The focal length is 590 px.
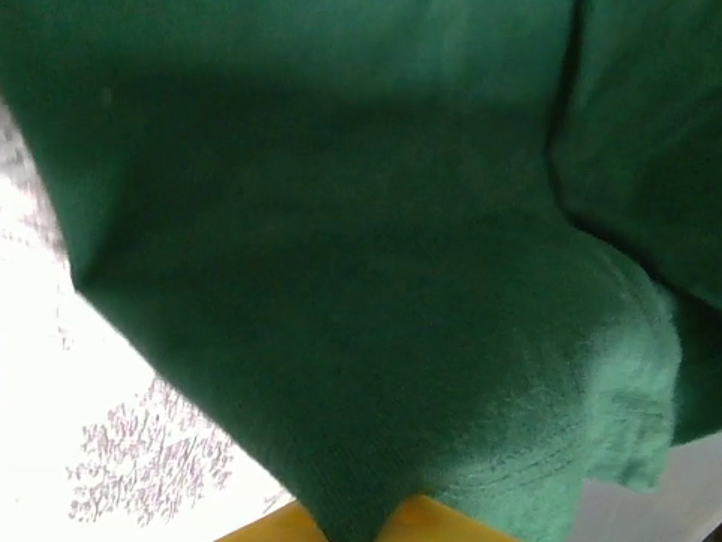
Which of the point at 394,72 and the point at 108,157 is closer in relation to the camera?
the point at 108,157

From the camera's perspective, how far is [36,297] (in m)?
0.140

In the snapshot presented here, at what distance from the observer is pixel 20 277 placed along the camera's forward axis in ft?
0.446

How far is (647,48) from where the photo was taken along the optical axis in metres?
0.219

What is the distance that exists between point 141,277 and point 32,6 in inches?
2.23

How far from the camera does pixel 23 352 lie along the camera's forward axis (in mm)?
144

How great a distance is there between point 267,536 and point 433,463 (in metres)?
0.026

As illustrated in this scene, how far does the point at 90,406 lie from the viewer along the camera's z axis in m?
0.161

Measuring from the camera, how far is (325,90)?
15.7 centimetres

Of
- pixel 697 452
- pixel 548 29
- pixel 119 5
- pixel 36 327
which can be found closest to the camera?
pixel 119 5

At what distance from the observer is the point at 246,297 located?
119 millimetres

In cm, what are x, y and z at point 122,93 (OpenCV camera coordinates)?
(-5.2, -3.8, 12.7)

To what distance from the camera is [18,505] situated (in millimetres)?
161

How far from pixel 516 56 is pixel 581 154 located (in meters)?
0.047

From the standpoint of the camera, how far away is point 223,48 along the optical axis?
0.137 meters

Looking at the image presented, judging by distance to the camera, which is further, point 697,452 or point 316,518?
point 697,452

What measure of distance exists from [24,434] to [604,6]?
22.5cm

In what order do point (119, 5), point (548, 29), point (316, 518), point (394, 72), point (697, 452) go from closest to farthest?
point (316, 518) < point (119, 5) < point (394, 72) < point (548, 29) < point (697, 452)

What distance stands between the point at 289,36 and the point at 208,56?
2.1 centimetres

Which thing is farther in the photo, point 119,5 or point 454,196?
point 454,196

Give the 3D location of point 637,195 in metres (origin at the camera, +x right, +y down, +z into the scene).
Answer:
(0.098, -0.027, 0.210)

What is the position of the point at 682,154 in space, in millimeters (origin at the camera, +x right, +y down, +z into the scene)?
(117, -42, 215)
